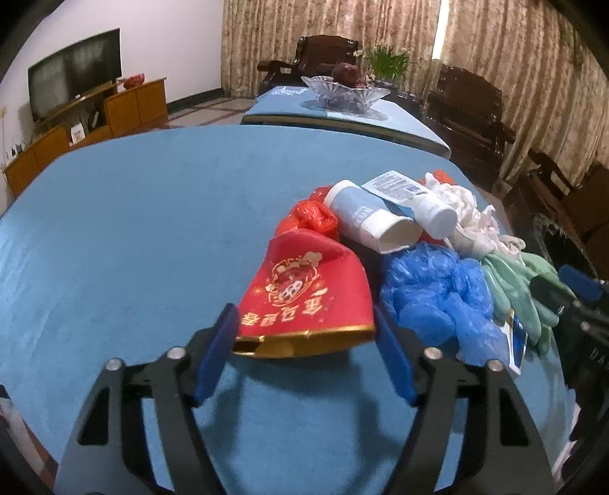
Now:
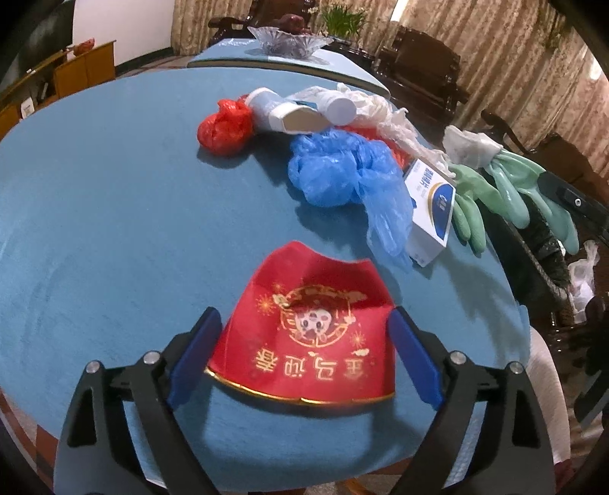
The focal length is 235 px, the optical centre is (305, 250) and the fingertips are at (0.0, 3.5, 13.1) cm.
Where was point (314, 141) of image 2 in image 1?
[411, 269]
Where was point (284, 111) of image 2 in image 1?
[380, 226]
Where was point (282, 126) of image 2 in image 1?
[377, 246]
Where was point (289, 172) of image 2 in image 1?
[383, 304]
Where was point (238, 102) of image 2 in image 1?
[319, 203]
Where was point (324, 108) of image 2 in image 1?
[425, 220]
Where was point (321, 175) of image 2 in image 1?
[426, 323]
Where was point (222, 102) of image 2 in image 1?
[302, 204]
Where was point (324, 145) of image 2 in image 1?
[421, 274]
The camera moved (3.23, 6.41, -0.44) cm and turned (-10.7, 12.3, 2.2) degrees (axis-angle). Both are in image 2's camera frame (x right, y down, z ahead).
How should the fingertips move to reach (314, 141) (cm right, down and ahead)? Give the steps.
In image 1: (411, 269)
Lens distortion: too large to triangulate
Estimated depth ≈ 17.1 cm
Right of the camera ≈ 0.7 cm
Down from the camera ≈ -8.5 cm
From the fingertips = (right, down, depth) − fingertips = (0.7, -8.5, 17.1) − (0.0, 3.5, 13.1) = (0.7, -12.0, 4.0) cm
Would the fingertips close on that exact spot? no
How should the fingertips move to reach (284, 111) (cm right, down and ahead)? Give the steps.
In image 1: (380, 226)
Lens distortion: too large to triangulate
Estimated depth ≈ 15.7 cm
Right of the camera ≈ -1.6 cm
Down from the camera ≈ -10.6 cm
From the fingertips = (right, down, depth) − fingertips = (-1.6, -10.6, 15.7) − (0.0, 3.5, 13.1) = (-1.6, -14.1, 2.6) cm
Would the fingertips close on that exact spot? no
